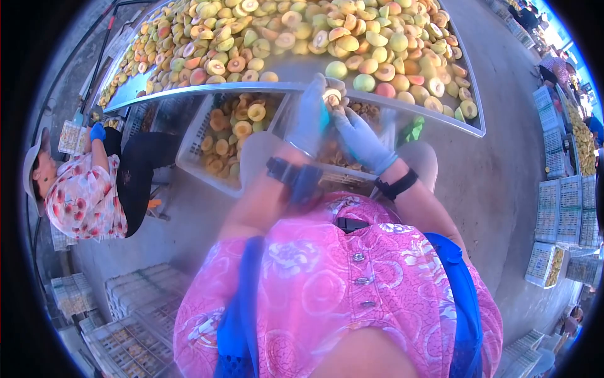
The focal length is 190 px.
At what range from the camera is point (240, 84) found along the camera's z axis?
43.7 cm

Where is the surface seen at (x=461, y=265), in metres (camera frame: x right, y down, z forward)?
(0.190, 0.096, 0.192)

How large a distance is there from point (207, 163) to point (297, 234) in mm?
672

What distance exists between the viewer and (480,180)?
2.565 ft

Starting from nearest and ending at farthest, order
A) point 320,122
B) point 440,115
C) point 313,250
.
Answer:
point 313,250, point 320,122, point 440,115

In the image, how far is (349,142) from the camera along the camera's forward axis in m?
0.321

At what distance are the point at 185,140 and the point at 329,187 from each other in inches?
25.03

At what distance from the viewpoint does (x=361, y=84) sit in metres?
0.444

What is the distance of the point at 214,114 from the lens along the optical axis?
0.697m

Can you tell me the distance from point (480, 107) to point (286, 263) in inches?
26.98

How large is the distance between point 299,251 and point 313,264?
0.021 metres

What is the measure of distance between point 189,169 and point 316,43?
61.6 cm

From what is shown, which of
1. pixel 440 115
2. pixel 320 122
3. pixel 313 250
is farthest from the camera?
pixel 440 115

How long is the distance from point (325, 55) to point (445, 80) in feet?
1.267

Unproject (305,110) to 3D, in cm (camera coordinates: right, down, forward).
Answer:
(-2.2, -14.3, 31.7)

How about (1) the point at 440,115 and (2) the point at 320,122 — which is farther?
(1) the point at 440,115

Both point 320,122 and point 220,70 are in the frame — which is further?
point 220,70

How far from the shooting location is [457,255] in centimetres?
20.4

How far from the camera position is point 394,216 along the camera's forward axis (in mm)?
345

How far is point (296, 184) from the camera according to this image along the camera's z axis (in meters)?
0.328

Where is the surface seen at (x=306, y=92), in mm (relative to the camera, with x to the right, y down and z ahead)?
(-21, -182, 319)

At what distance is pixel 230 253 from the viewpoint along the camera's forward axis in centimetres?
20.9
